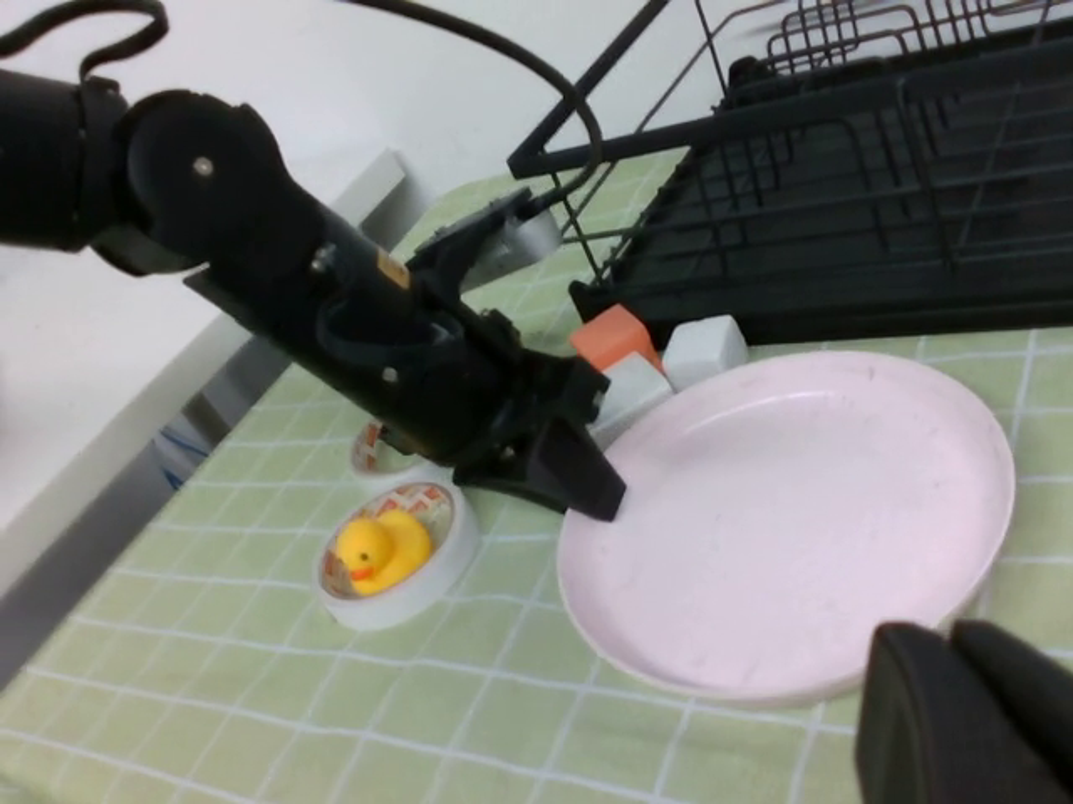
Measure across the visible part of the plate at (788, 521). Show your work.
Physical span ~ 19.4 cm
Edge pixels: (596, 651), (977, 397)
Span in pixels = sqrt((977 - 596)**2 + (651 - 397)**2) = 458 px
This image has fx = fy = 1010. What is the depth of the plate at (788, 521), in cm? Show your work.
Distance from the camera = focal length * physical span / span in pixels = 1010 * 19.4 / 458 = 42.8 cm
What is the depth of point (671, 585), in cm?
44.1
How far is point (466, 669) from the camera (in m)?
0.457
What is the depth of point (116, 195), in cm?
33.9
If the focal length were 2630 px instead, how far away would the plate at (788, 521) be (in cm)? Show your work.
Distance from the camera = focal length * physical span / span in pixels = 2630 * 19.4 / 458 = 111.4 cm
